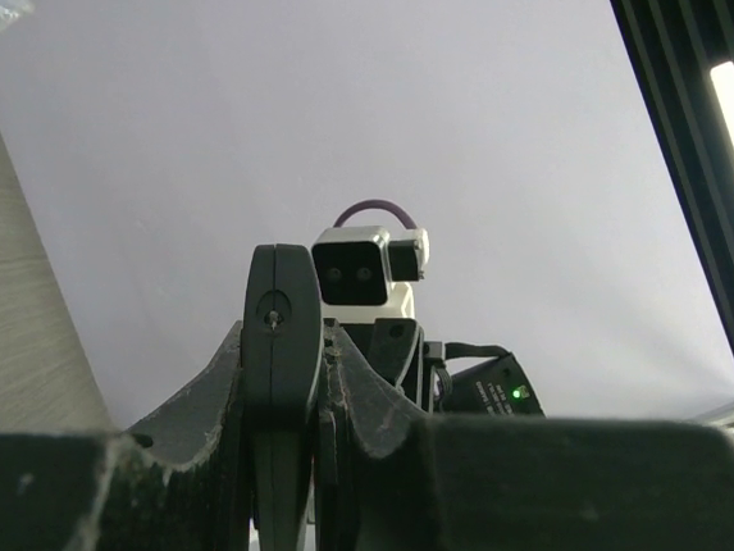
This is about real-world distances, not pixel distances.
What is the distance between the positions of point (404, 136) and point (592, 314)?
407mm

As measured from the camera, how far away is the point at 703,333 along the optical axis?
0.941m

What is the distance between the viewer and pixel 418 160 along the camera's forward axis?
85.5cm

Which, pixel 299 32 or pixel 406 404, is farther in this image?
pixel 299 32

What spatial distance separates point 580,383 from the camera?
3.014 feet

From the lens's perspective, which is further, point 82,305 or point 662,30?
point 662,30

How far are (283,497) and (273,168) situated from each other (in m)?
0.760

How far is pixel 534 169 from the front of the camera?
0.882 m

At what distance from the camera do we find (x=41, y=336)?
65.5 centimetres

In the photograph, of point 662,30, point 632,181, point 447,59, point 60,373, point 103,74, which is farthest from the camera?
point 662,30

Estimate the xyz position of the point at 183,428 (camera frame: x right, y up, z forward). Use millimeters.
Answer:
(-26, -22, 76)

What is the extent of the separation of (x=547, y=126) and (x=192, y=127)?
541 mm

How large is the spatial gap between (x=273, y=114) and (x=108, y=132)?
0.248m

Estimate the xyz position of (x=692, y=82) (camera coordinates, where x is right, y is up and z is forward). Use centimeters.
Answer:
(131.0, 78.5, 238.4)

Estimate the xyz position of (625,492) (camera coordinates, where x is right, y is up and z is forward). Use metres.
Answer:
(0.015, -0.013, 0.034)

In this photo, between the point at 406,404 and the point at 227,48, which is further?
the point at 227,48

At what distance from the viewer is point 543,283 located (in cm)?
89.8

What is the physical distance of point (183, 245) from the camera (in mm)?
808

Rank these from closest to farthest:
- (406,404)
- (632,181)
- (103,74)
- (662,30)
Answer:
(406,404) → (103,74) → (632,181) → (662,30)

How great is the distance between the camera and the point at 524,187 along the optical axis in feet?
2.894

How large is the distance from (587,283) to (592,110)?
0.267m

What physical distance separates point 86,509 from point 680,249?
1.029 meters

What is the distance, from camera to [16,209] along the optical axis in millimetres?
695
